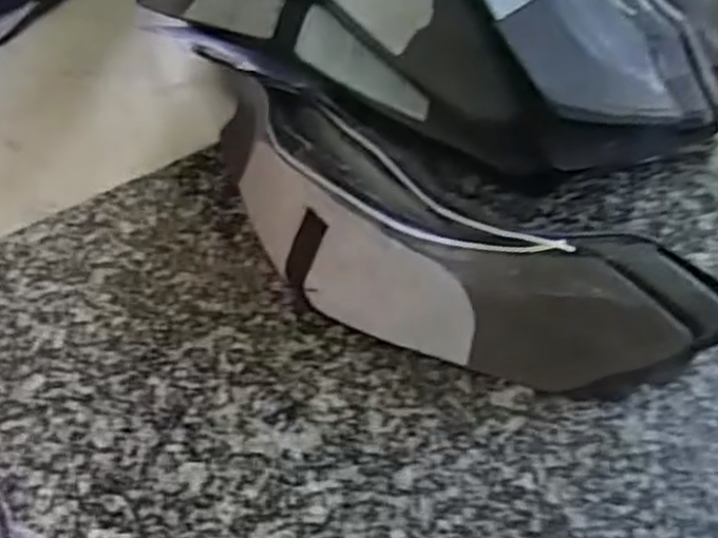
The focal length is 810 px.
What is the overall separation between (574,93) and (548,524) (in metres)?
0.187

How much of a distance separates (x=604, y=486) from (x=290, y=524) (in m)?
0.132

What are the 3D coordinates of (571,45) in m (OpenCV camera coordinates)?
(0.096, -0.101, 0.366)

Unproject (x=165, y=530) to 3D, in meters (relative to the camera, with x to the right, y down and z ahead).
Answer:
(-0.079, 0.107, 0.332)

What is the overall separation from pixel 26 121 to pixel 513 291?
1.027 ft

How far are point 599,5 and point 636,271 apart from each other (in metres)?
0.130

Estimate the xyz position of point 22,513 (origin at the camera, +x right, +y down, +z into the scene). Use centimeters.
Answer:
(-13.9, 10.1, 33.4)

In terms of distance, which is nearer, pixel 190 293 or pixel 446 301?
pixel 446 301

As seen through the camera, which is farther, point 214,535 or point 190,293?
point 190,293

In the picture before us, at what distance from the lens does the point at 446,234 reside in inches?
13.41

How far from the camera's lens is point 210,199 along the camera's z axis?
42.8 centimetres

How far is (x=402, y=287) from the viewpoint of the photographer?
0.354 metres

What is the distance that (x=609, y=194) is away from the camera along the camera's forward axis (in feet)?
1.407

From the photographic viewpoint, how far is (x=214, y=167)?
43.7 cm

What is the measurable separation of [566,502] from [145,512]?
17.4cm

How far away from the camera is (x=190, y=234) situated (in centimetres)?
41.4

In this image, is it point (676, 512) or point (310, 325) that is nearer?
point (676, 512)

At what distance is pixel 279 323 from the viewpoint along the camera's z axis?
387 mm

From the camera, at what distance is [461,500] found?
1.119 ft

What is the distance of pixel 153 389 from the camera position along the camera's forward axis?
1.203 ft

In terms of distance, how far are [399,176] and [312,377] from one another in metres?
0.100
